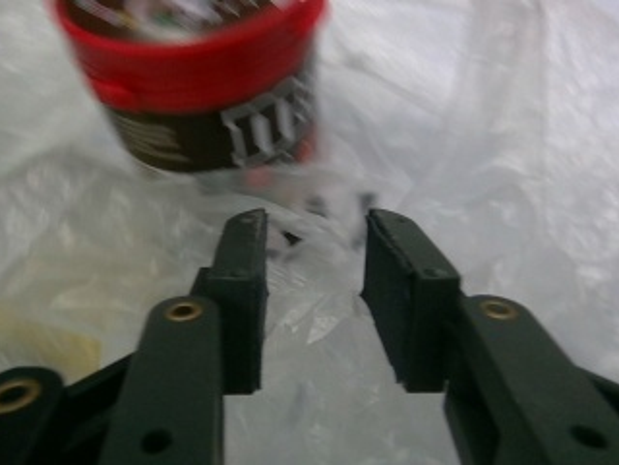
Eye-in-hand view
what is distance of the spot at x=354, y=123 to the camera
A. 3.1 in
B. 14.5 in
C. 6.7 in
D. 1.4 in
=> C
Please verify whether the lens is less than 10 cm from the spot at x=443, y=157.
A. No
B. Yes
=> A
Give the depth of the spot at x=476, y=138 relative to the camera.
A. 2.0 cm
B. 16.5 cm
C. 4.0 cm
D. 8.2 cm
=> B
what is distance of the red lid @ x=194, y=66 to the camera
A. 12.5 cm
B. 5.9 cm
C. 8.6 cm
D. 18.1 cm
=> C
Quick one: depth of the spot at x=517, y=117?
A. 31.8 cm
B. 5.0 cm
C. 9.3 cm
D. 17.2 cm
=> D
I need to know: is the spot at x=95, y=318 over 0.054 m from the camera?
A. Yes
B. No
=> A
